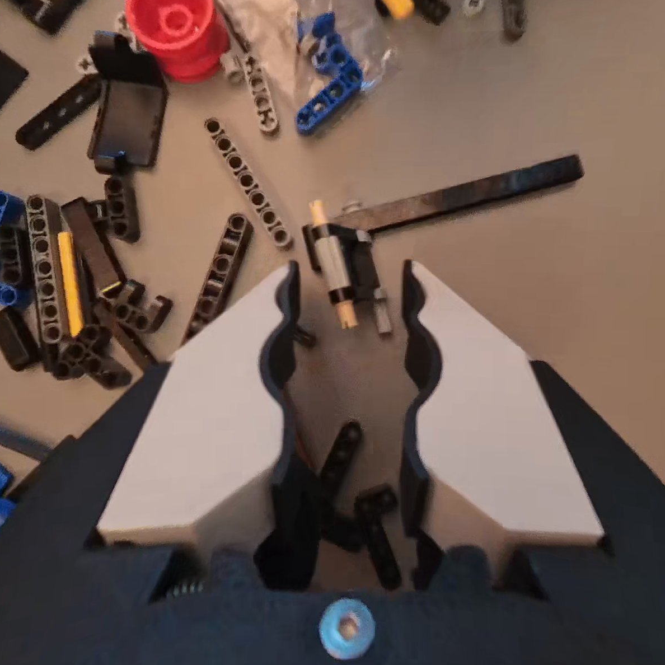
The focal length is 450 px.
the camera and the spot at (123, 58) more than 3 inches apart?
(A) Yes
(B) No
(A) Yes
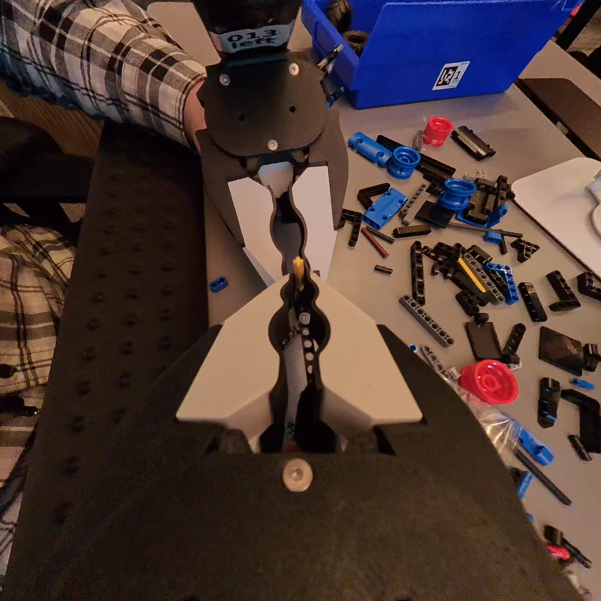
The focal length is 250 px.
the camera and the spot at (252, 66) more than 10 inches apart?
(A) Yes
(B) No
(B) No
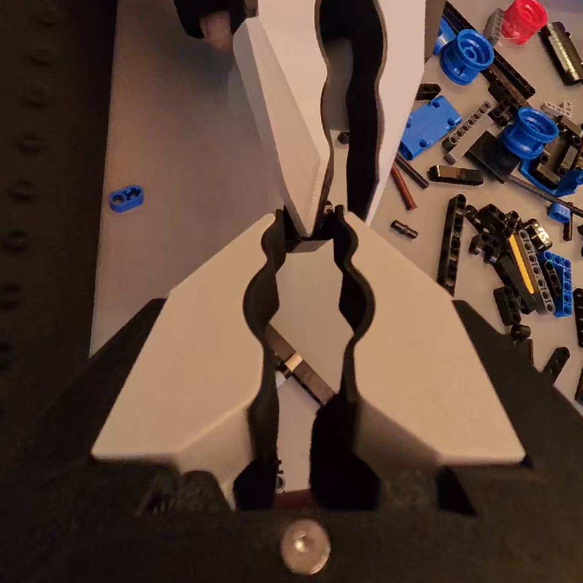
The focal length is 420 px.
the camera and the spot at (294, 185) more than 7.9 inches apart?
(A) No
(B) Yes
(A) No
